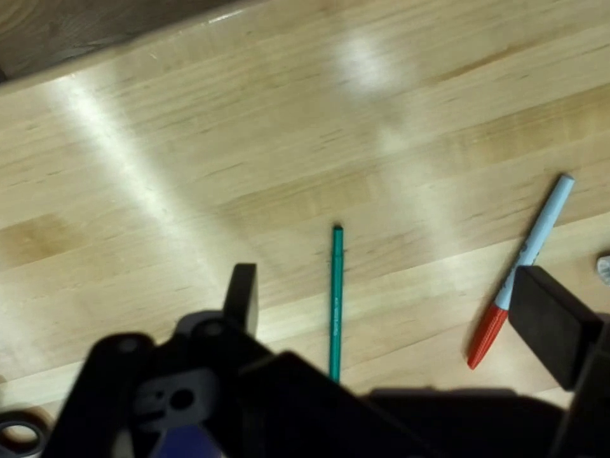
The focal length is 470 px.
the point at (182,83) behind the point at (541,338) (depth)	109 mm
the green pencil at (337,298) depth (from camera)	300 mm
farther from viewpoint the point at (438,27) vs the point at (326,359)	the point at (326,359)
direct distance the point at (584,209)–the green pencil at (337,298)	159 mm
